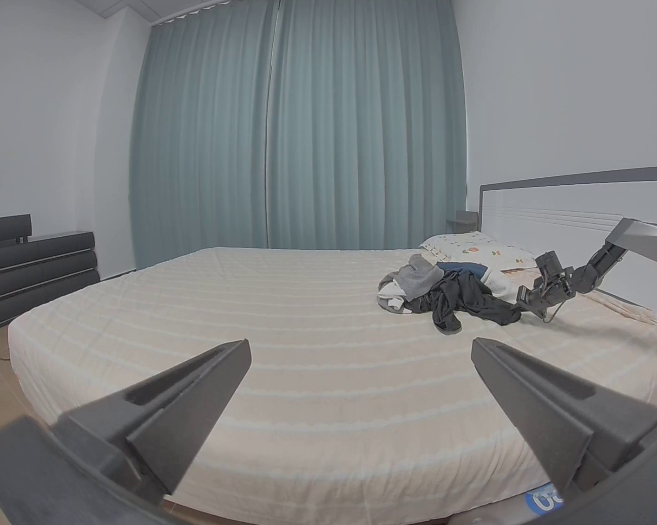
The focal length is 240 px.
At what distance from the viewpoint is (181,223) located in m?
2.174

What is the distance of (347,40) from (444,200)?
65.92 inches

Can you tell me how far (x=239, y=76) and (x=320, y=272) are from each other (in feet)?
6.461

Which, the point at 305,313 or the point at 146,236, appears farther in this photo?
the point at 146,236

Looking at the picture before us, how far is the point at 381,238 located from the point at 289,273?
1042 millimetres

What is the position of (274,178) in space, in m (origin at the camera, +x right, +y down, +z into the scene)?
(-0.467, -0.691, 1.940)

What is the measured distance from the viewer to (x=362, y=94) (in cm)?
166.8

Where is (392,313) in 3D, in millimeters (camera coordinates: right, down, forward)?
(191, 156, 711)

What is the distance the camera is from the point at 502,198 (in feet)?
3.852

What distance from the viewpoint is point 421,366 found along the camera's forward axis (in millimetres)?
464

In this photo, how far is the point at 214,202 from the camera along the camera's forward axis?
2.071 m

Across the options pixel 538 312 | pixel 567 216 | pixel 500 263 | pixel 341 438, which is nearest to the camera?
pixel 341 438

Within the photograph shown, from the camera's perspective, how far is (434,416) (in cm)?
33.9

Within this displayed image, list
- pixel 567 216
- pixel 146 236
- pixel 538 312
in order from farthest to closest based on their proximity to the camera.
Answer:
pixel 146 236
pixel 567 216
pixel 538 312

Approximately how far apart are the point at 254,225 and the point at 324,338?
1668 millimetres

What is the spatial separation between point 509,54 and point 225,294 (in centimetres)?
193.3

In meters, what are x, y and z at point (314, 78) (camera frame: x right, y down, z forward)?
(-0.156, -1.539, 1.677)

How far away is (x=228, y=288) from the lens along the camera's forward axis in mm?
935

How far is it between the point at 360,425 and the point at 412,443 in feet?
0.277

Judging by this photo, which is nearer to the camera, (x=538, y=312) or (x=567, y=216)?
(x=538, y=312)

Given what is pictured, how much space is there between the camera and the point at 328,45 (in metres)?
1.581

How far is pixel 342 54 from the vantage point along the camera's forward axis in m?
1.590

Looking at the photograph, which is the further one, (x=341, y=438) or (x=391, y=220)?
(x=391, y=220)
